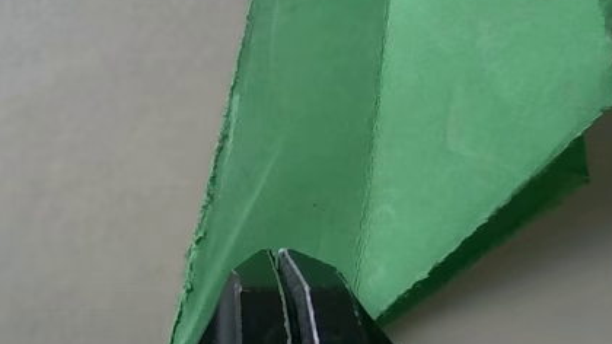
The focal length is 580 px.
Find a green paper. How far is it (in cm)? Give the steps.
Location: (424, 77)
Edge pixels: (215, 154), (514, 227)
Size in the image = √((514 - 215)² + (227 - 154)²) = 308 px
Actual size ≈ 5.8 cm
Depth = focal length × actual size / size in the image = 580 × 5.8 / 308 = 10.9 cm
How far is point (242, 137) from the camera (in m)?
0.12
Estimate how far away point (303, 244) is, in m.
0.10
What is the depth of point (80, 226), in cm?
11.4
